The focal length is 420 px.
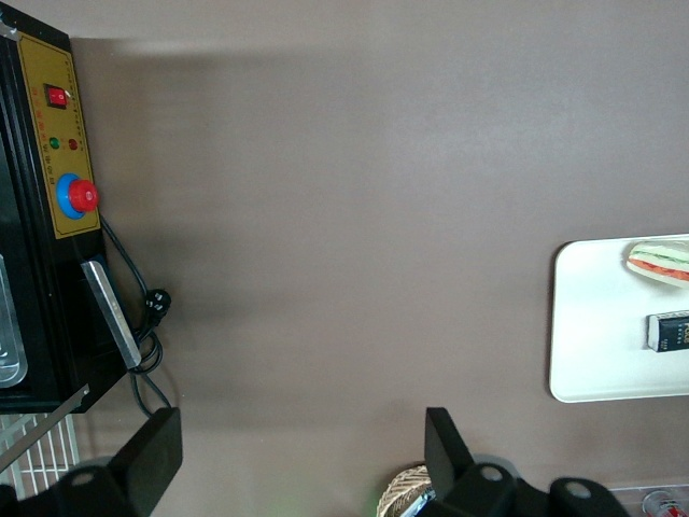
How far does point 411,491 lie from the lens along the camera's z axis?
0.652 metres

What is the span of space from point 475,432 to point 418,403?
11.1 cm

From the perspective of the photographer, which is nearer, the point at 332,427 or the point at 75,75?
the point at 75,75

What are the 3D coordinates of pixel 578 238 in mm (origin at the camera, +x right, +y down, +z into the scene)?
(328, -36, 590)

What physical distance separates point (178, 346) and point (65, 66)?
39.2 cm

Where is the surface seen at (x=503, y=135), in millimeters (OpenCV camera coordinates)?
(209, -173, 559)

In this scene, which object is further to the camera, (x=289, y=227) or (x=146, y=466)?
(x=289, y=227)

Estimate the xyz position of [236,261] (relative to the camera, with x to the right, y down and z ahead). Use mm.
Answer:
(-158, -4, 595)

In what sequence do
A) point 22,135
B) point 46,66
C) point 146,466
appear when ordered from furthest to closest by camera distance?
point 46,66, point 22,135, point 146,466

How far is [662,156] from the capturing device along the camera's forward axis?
568 millimetres

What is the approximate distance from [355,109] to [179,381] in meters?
0.478

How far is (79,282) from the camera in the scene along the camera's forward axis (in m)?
0.505

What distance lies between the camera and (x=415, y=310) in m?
0.615

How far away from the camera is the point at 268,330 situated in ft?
2.030

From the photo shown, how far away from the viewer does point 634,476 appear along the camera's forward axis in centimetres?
68.6

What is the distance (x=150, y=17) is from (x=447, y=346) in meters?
0.599

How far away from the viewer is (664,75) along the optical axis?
54.7cm

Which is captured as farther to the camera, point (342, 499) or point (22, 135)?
point (342, 499)

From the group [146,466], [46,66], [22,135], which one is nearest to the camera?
[146,466]

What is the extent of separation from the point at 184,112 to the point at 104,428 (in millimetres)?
501

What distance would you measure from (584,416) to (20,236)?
79.6 cm

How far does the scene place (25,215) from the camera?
16.94 inches

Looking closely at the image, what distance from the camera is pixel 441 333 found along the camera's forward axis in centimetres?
62.4
